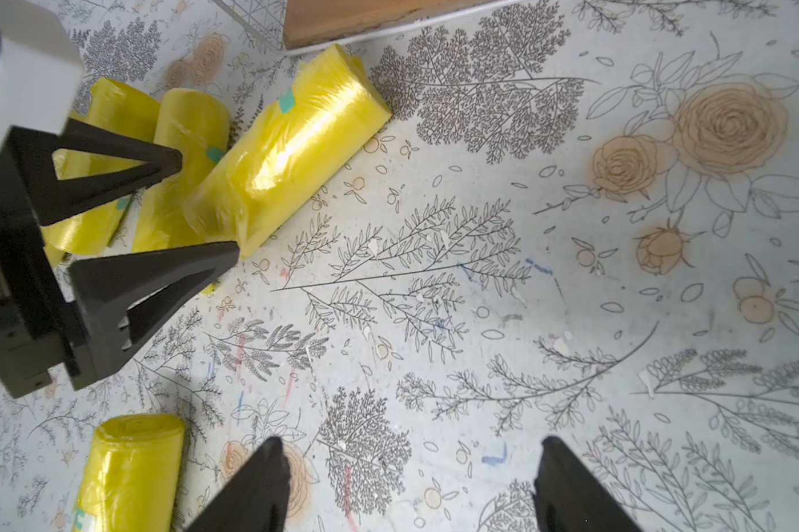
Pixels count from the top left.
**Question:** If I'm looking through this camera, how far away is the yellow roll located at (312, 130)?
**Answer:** approximately 8.2 inches

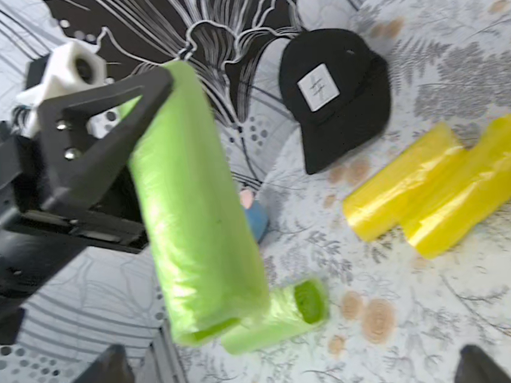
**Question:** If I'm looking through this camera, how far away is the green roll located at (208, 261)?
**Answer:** approximately 7.5 inches

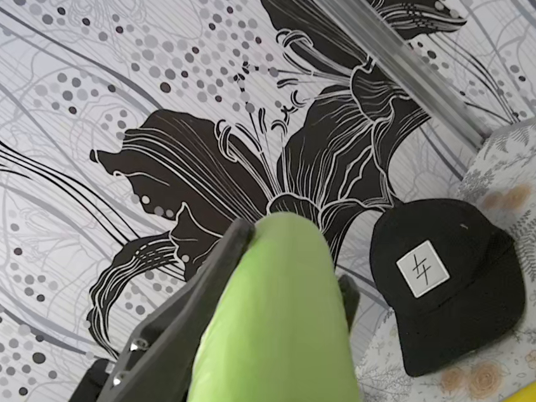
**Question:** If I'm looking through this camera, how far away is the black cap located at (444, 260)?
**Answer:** approximately 19.6 inches

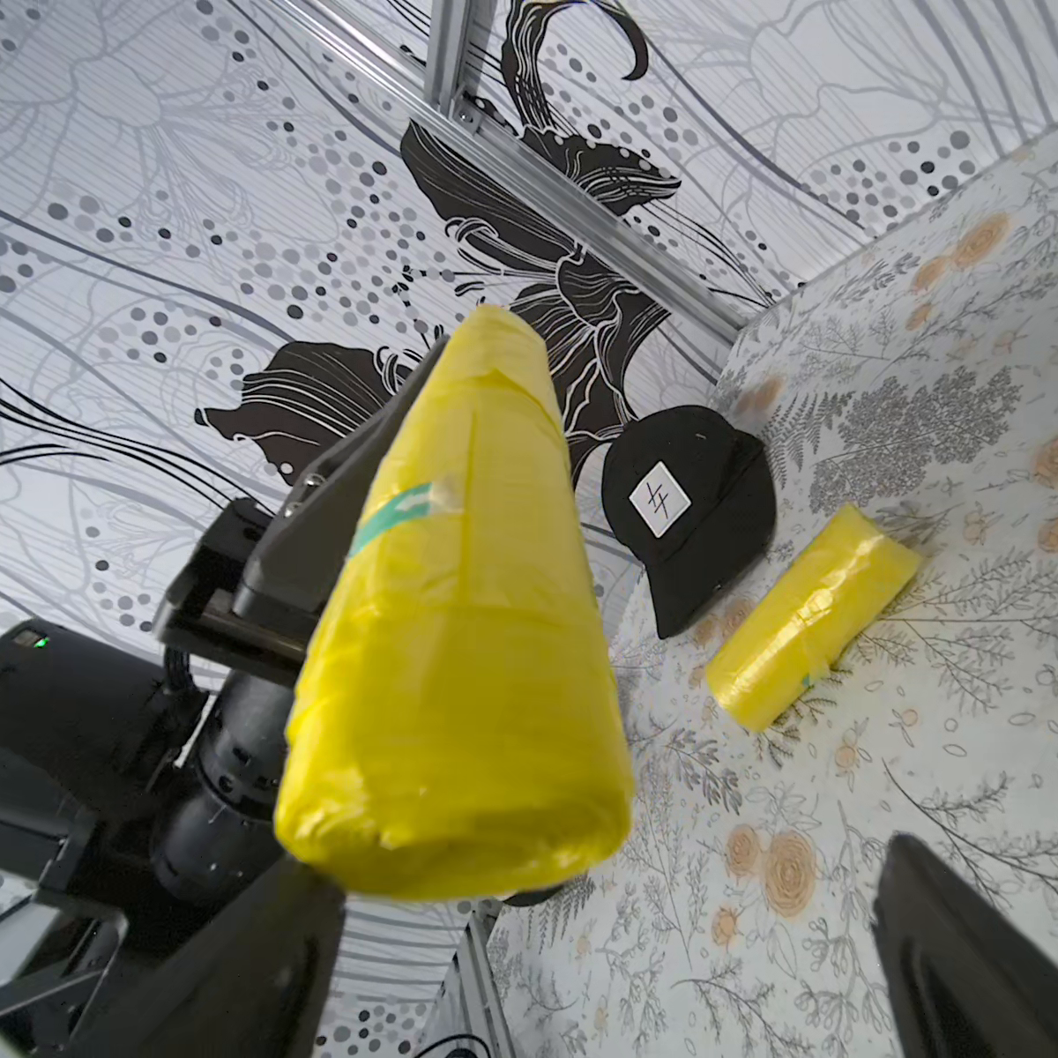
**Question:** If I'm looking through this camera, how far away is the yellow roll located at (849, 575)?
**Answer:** approximately 12.7 inches

